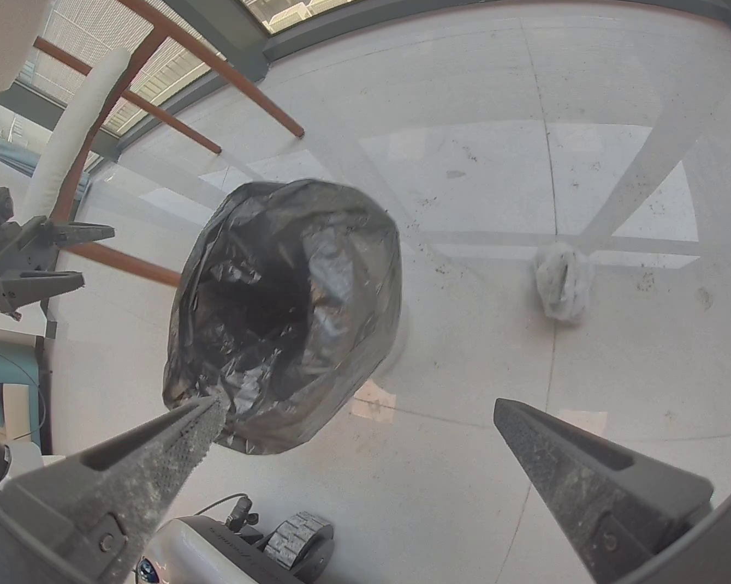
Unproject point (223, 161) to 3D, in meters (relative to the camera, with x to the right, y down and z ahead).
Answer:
(-0.432, -0.387, 0.745)

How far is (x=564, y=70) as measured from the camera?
377 mm

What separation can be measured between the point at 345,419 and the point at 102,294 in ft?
4.46

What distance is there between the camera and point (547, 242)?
0.37 m

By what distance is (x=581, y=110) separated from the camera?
0.36m

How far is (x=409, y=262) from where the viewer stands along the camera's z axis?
46.0cm

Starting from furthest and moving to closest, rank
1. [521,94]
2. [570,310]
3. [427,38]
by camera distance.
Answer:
[427,38]
[521,94]
[570,310]

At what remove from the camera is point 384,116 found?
52.7 centimetres

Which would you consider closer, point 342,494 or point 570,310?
point 570,310

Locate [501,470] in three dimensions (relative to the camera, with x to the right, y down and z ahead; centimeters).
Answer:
(19.4, 25.9, 35.0)

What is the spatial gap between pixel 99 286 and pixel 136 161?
26.95 inches

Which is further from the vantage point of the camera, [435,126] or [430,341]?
[435,126]

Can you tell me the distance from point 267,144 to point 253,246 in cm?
54.7

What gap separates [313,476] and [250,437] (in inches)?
11.81

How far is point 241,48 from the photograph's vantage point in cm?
64.0

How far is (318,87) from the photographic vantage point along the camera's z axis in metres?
0.63

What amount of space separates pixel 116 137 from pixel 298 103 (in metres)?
1.65

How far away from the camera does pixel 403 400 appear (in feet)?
1.41

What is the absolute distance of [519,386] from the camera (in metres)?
0.36

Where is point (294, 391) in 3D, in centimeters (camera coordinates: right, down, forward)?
(-5.6, 8.0, 21.9)

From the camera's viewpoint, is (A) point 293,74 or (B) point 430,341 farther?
(A) point 293,74

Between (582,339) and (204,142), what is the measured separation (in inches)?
39.66

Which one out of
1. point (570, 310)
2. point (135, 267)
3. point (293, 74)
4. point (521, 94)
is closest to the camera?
point (570, 310)
